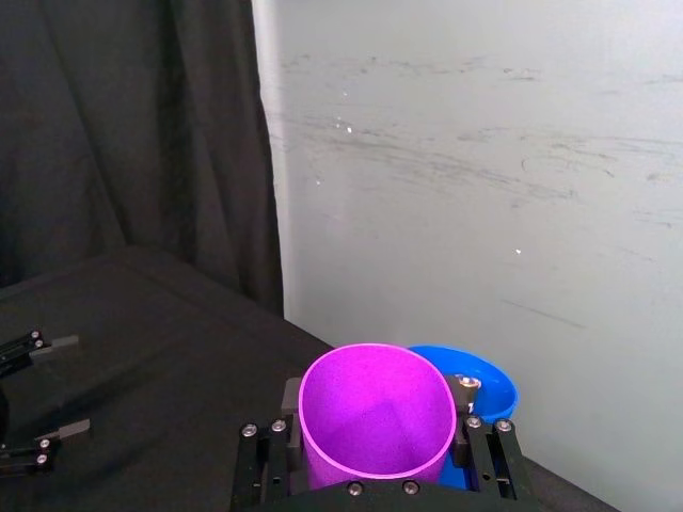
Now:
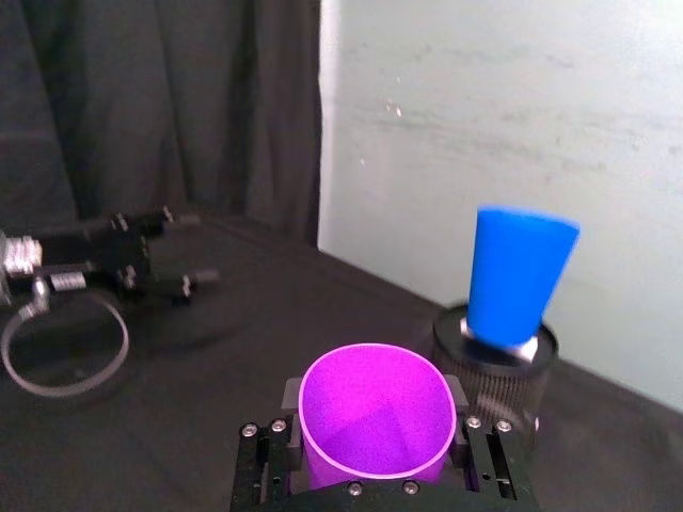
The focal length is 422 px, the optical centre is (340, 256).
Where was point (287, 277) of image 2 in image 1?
[219, 353]
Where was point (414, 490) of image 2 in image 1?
on the gripper
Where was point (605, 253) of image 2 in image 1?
[582, 287]
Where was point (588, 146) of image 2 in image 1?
[556, 170]
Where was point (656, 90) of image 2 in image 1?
[629, 108]
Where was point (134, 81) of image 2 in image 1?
[41, 125]
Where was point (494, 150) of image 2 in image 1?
[454, 173]
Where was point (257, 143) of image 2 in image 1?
[200, 172]
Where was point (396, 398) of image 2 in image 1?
moved
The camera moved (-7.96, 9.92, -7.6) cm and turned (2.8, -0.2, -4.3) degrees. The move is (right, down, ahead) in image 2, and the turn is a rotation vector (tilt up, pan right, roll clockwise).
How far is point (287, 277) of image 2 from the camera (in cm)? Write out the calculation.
In image 1: (219, 353)
Lens distortion: small
Corrected for the turn = (219, 353) rotated by (-2.8, 0.2, 4.3) degrees = (211, 365)
Parallax in y = 365 - 277 = 88 px
Pixels from centre = 365 - 256 = 109 px
Depth = (focal length * move down - pixels from centre * move ahead) / parallax = (422 * 9.92 - 109 * (-7.6)) / 88 = (4186.24 - (-828.4)) / 88 = 5014.64 / 88 = 57.0 cm
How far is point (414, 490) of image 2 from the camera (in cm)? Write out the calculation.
In image 1: it moves with the camera, so can't triangulate
Depth ~ 10.9 cm
